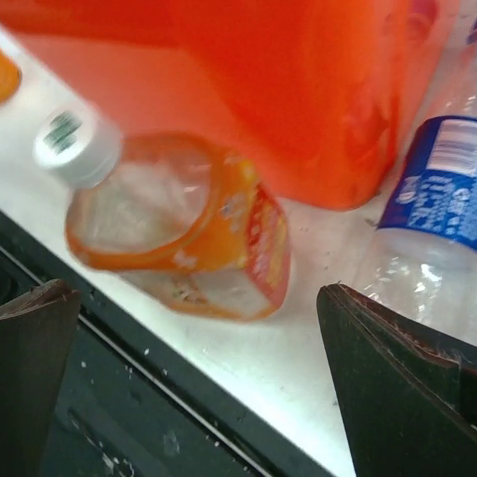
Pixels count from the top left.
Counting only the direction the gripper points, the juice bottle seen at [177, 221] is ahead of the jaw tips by 39 mm.
